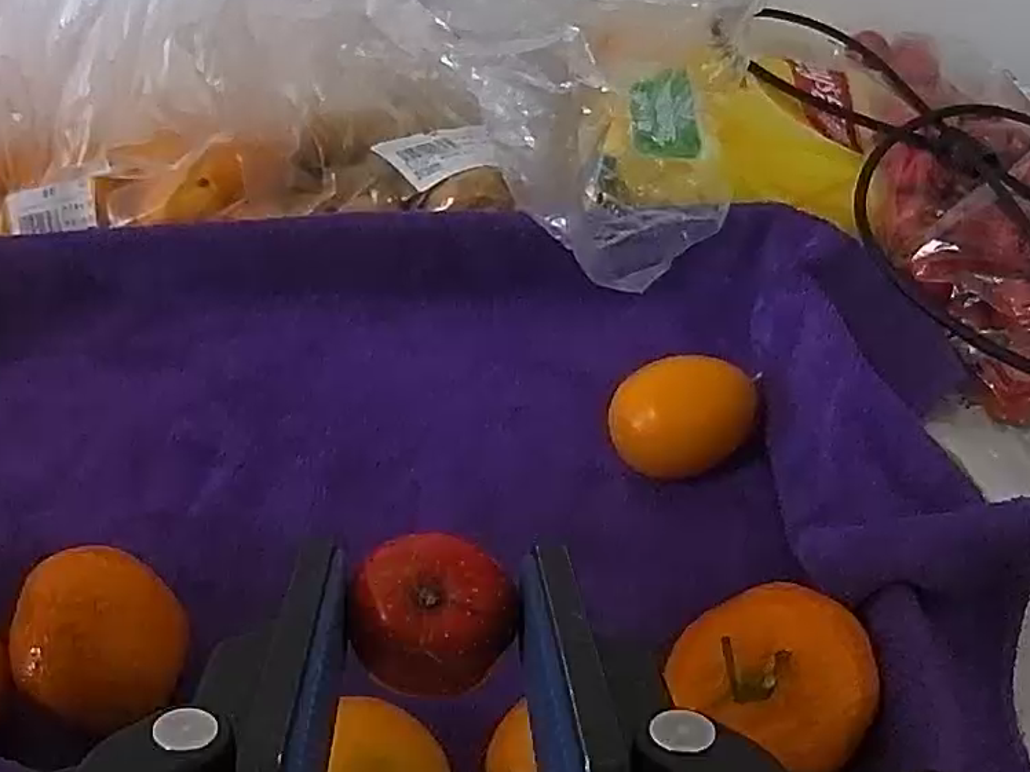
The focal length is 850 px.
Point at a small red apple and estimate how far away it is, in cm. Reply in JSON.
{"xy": [428, 608], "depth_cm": 10.8}
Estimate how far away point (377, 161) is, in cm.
30.4
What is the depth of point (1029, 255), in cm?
22.3
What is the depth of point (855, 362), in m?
0.191
